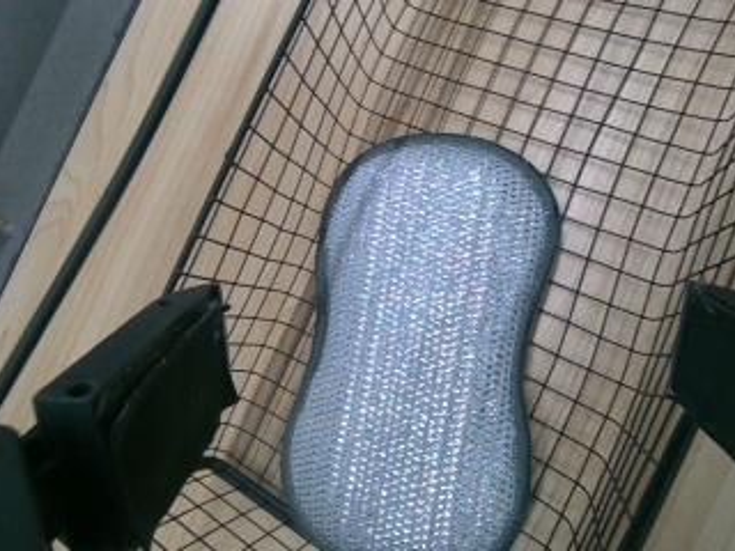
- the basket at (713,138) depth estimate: 182 mm
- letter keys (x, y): not in view
